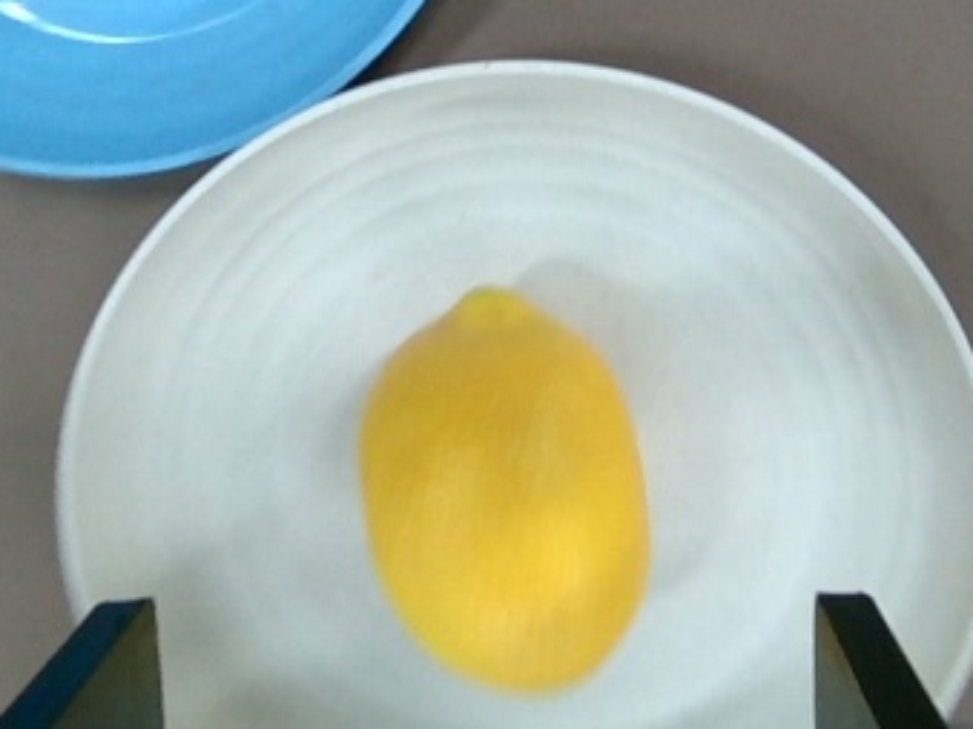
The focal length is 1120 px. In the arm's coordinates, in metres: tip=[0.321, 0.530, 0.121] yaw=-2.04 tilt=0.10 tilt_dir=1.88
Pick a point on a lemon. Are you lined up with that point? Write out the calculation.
Lemon: at (506, 509)
Where the gripper would land: (523, 459)
Error right in the picture ≈ -0.004 m
Error up in the picture ≈ -0.009 m
Picture right, in the arm's axes = (cos(yaw), sin(yaw)) = (cos(-2.04), sin(-2.04)) = (-0.452, -0.892)
Picture up, in the arm's axes = (-sin(yaw), cos(yaw)) = (0.892, -0.452)
Move = error right × picture right + error up × picture up = -0.004 × (-0.452, -0.892) + (-0.009) × (0.892, -0.452) = (-0.006, 0.008) m
Goal = tip + move = (0.321, 0.530) + (-0.006, 0.008) = (0.315, 0.538) m
Distance to move = √((-0.006)² + 0.008²) = 0.010 m
Lined up (within 0.02 m)? 0.010 < 0.02, so yes
